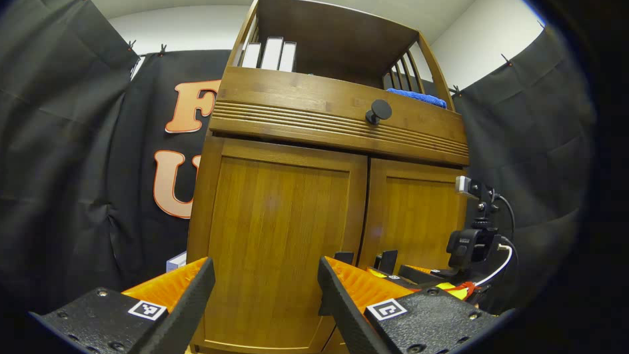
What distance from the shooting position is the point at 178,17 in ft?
3.86

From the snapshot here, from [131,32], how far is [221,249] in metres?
2.52

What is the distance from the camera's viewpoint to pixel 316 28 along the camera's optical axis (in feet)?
1.94

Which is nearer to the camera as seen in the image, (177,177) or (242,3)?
(177,177)

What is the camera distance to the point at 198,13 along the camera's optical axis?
1.23 meters

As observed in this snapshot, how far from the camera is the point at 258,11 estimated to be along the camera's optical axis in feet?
1.62

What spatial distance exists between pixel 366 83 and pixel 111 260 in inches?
57.72

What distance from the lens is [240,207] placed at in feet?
0.99

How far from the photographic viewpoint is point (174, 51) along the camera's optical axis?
2.590 ft

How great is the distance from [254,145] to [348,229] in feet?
0.71

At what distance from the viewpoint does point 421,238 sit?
0.38 m

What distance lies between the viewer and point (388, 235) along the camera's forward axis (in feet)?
1.18

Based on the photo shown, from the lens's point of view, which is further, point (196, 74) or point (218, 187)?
point (196, 74)

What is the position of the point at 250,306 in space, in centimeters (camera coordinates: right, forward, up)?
(-9.2, 29.0, -25.4)

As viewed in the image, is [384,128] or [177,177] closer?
[384,128]

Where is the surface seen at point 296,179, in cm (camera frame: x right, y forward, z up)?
(-2.8, 33.0, -0.5)

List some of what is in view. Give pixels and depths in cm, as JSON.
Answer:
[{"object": "cabinet", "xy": [336, 126], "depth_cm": 35.2}, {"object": "blue cloth", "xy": [418, 96], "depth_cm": 43.6}, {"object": "round knob", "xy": [378, 110], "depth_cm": 33.1}]

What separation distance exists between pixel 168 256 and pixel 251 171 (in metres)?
0.80
